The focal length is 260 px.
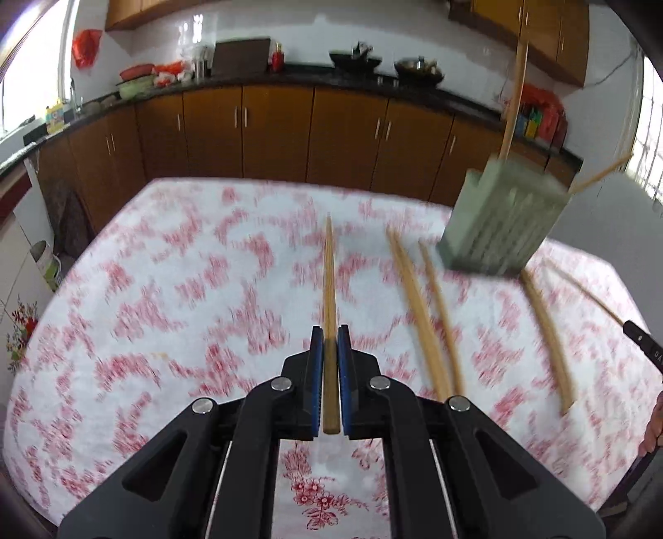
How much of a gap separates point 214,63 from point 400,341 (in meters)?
2.044

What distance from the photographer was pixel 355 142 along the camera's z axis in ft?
4.096

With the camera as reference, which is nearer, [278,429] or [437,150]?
[278,429]

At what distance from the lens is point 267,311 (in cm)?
21.1

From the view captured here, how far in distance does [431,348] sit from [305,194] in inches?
10.28

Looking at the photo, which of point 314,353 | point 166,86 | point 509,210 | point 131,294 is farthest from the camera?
point 166,86

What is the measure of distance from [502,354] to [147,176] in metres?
1.972

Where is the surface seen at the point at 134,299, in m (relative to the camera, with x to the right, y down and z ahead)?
(-0.187, 0.029, 0.190)

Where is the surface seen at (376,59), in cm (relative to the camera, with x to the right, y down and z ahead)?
(25.3, -117.8, 105.5)

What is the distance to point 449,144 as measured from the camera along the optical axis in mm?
1206

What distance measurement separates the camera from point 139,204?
11.99 inches

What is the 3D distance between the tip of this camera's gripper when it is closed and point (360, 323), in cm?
8.9

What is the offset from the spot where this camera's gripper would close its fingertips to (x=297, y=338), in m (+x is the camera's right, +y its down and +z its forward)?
(-0.026, 0.020, 0.067)

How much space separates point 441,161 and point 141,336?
1.532 meters

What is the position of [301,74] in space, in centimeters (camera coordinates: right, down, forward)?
(-18.5, -121.4, 124.6)

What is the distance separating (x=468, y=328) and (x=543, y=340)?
0.395ft

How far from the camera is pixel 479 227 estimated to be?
236 millimetres

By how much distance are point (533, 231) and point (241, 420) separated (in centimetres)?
32.9

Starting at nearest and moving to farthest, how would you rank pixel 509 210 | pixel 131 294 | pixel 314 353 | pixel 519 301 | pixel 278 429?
pixel 278 429 < pixel 314 353 < pixel 131 294 < pixel 509 210 < pixel 519 301

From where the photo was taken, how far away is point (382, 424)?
6.5 centimetres

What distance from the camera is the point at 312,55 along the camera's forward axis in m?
1.293

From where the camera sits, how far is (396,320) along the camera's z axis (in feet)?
0.729

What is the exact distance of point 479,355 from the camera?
20.0cm

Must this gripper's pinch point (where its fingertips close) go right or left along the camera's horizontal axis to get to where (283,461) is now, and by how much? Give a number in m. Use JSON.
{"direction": "left", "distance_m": 0.030}

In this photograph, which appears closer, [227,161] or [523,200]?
[523,200]

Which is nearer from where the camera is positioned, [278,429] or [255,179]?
[278,429]

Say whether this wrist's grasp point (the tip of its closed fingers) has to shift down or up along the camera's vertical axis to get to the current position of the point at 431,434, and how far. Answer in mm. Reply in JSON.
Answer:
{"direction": "down", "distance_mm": 17}
